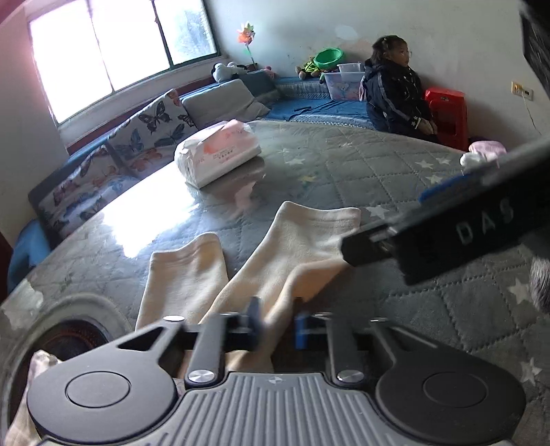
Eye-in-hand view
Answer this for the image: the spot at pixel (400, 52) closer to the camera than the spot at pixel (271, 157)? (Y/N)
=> N
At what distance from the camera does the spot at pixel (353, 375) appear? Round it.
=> 6 centimeters
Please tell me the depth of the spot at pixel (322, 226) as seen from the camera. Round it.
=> 23 centimeters
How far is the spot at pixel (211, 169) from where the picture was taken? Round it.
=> 35 centimeters
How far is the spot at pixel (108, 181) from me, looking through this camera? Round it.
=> 132 centimeters
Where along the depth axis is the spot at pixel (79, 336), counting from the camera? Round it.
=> 19 centimeters
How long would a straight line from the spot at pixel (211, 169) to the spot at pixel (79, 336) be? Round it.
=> 28 centimeters
